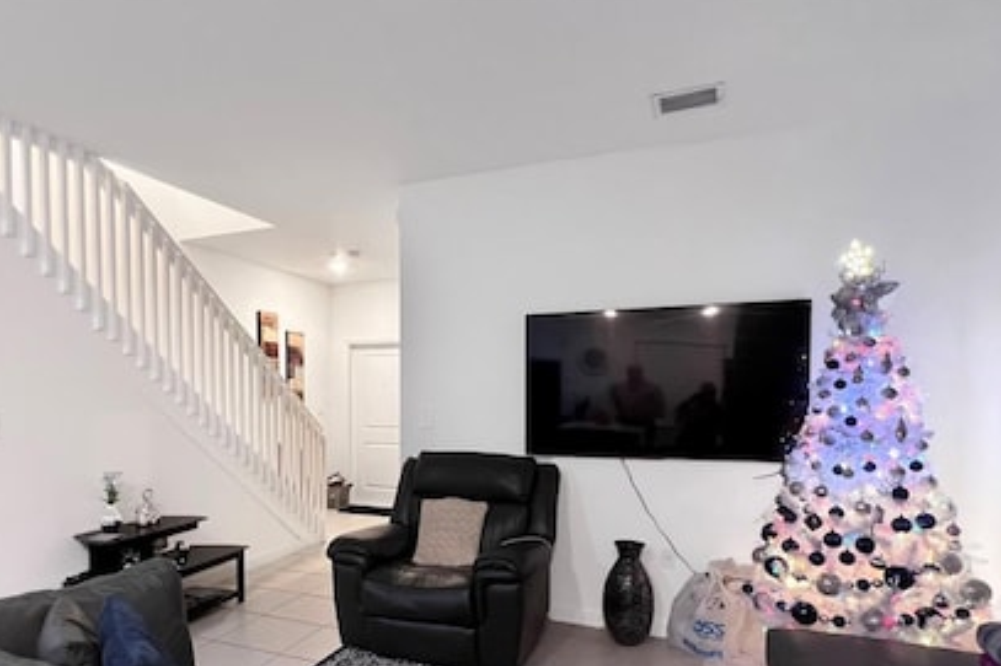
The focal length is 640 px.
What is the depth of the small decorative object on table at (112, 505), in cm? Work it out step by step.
Edge pixels: (112, 471), (110, 532)
Actual size ≈ 33.7 cm
Apparent size = √((112 − 110)² + (532 − 471)²) = 61 px
Distance = focal length × actual size ÷ apparent size = 640 × 33.7 ÷ 61 = 353.6 cm
